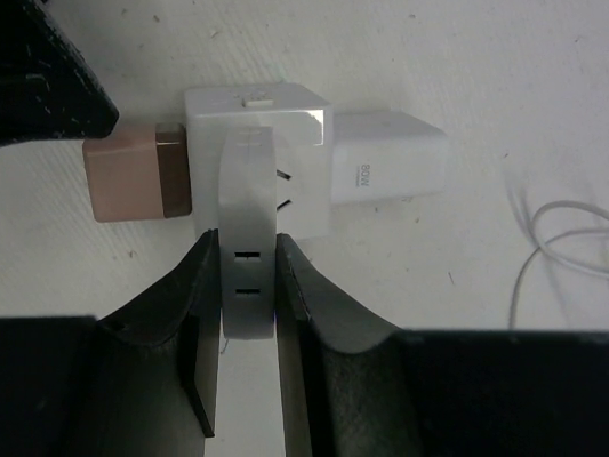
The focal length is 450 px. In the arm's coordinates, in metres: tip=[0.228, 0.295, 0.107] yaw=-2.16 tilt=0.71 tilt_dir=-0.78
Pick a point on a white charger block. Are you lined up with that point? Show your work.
White charger block: at (389, 154)
Going straight down, the gripper lands at: (221, 190)
Offset right in the picture ≈ 0.069 m
Offset up in the picture ≈ 0.024 m
Picture right, in the arm's axes = (cos(yaw), sin(yaw)) = (cos(-2.16), sin(-2.16)) = (-0.556, -0.831)
Picture up, in the arm's axes = (-sin(yaw), cos(yaw)) = (0.831, -0.556)
Move = offset right × picture right + offset up × picture up = 0.069 × (-0.556, -0.831) + 0.024 × (0.831, -0.556) = (-0.018, -0.071) m
Goal = tip + move = (0.228, 0.295) + (-0.018, -0.071) = (0.210, 0.224) m
Length of the move = √((-0.018)² + (-0.071)²) = 0.073 m
Lined up (within 0.02 m)? 0.073 ≥ 0.02, so no
